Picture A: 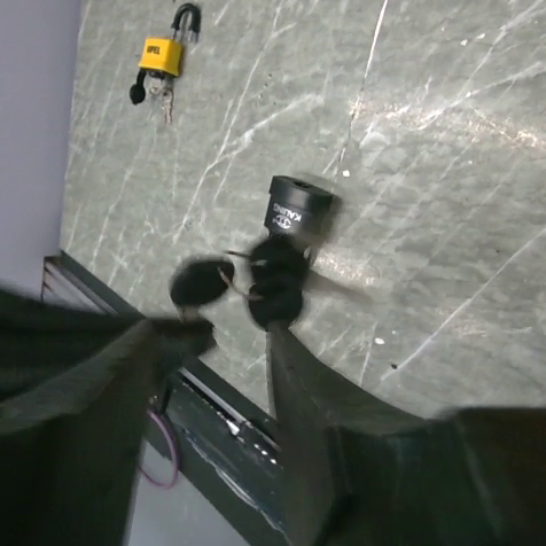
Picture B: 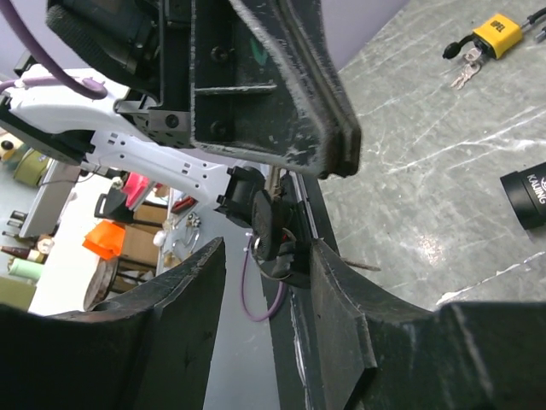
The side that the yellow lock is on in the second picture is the right.
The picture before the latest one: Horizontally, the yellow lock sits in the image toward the left.
